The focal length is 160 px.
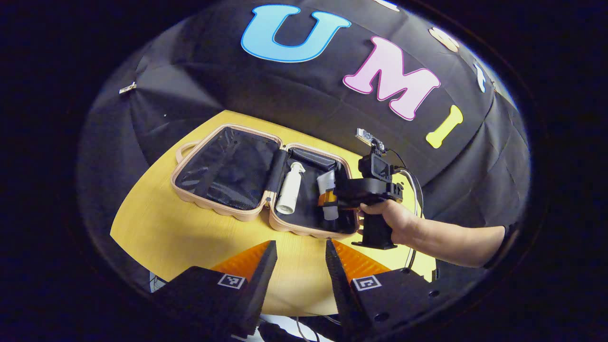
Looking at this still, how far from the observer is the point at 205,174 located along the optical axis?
0.323 m

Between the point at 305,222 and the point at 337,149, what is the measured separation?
471mm

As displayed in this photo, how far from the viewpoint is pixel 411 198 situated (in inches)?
28.45

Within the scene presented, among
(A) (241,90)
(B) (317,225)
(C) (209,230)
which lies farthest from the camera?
(A) (241,90)

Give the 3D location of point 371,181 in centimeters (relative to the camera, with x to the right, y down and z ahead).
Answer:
(11.1, 1.6, 23.2)

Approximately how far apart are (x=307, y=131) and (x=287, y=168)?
0.275 meters

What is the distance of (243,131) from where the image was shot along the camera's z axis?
483 mm

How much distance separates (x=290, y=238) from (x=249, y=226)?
4.24 inches

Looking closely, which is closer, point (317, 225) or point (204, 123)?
point (317, 225)

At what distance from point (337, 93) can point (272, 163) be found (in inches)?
14.75

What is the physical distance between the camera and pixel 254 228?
13.01 inches

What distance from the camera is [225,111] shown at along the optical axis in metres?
0.626

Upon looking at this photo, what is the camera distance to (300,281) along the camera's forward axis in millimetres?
264

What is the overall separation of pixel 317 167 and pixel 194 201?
42.1 cm

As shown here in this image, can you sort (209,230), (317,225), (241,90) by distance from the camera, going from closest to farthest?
(209,230)
(317,225)
(241,90)

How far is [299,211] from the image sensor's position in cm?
39.5

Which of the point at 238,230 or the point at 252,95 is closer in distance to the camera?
the point at 238,230

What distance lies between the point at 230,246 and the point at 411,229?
35.7 centimetres

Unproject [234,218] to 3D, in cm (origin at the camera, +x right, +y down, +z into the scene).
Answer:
(-16.6, 12.5, 32.7)

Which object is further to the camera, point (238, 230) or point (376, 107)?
point (376, 107)

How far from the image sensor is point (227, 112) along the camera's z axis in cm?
62.9

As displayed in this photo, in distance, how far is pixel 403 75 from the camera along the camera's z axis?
37.1cm

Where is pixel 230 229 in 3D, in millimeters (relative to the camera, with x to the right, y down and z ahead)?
(-169, 148, 304)
